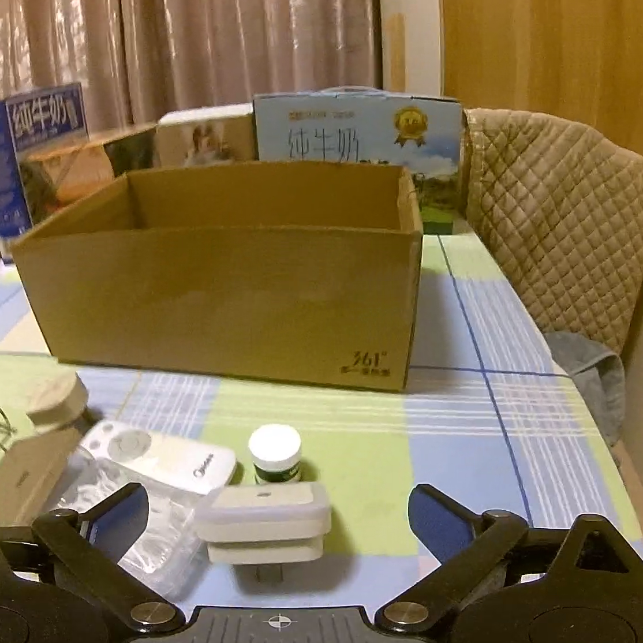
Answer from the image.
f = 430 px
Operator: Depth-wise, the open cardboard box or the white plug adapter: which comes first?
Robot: the white plug adapter
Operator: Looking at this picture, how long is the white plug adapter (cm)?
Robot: about 6.2 cm
